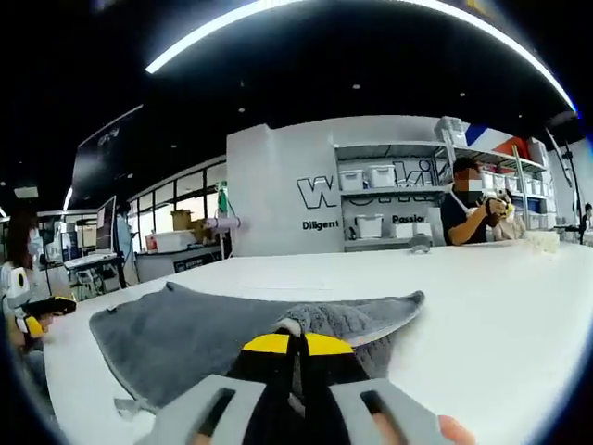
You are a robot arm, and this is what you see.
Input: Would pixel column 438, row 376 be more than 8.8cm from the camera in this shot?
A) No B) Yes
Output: B
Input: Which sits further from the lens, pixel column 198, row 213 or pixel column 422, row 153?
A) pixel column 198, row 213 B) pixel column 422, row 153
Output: A
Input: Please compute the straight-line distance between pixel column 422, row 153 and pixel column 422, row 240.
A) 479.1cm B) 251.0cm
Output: B
